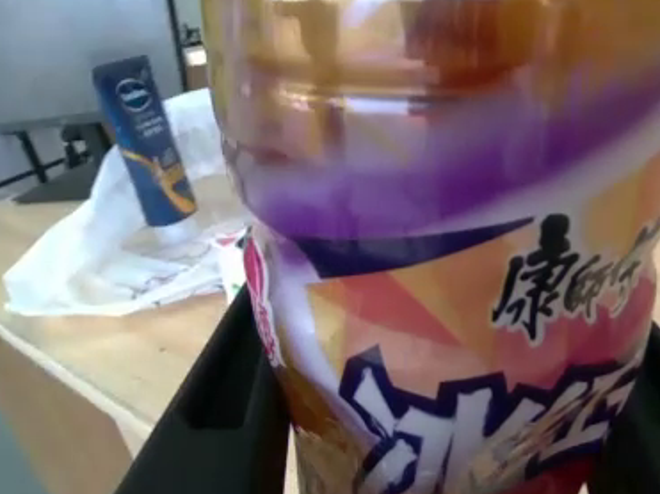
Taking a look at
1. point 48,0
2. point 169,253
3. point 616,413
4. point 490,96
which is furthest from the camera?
point 48,0

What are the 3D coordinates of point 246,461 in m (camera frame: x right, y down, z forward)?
(-0.011, 0.028, 0.075)

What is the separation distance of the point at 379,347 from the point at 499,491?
30mm

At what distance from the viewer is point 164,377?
0.431 meters

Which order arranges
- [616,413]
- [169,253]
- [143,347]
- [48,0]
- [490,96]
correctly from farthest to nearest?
1. [48,0]
2. [169,253]
3. [143,347]
4. [616,413]
5. [490,96]

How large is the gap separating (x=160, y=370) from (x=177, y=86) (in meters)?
0.622

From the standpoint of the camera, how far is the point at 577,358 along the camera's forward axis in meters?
0.070

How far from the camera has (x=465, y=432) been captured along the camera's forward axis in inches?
2.86

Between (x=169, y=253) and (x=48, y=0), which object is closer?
(x=169, y=253)

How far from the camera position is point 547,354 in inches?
2.68

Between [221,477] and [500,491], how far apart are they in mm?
38

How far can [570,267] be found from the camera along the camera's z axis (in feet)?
0.208

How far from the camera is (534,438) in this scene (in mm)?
74

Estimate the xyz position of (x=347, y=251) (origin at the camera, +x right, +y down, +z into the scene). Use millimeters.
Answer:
(2, 1, 65)

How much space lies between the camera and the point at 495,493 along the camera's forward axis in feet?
0.257

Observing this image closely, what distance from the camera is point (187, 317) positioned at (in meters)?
0.502

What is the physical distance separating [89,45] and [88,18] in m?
0.042

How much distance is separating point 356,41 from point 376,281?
1.01 inches

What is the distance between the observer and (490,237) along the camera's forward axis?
0.200 ft

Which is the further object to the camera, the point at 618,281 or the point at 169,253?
the point at 169,253

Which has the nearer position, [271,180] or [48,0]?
[271,180]

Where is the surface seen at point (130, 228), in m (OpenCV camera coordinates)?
(-0.220, -0.020, 0.673)

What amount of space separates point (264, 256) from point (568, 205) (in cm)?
3.7
